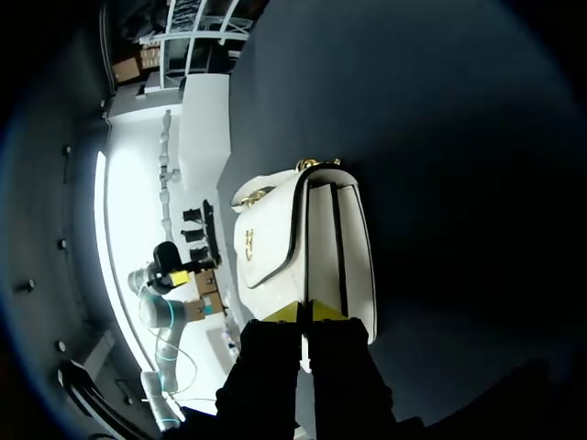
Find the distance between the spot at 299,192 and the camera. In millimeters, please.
Maybe 130 millimeters.
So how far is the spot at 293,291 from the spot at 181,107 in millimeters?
It comes to 3659 millimeters.
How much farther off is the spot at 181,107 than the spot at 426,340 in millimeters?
Just about 2242 millimeters.
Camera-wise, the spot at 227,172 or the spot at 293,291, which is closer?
Should be the spot at 293,291.
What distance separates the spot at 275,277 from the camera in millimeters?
About 150 millimeters.
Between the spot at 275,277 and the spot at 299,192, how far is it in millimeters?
Approximately 69 millimeters.
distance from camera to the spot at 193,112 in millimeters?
Roughly 403 millimeters from the viewpoint.
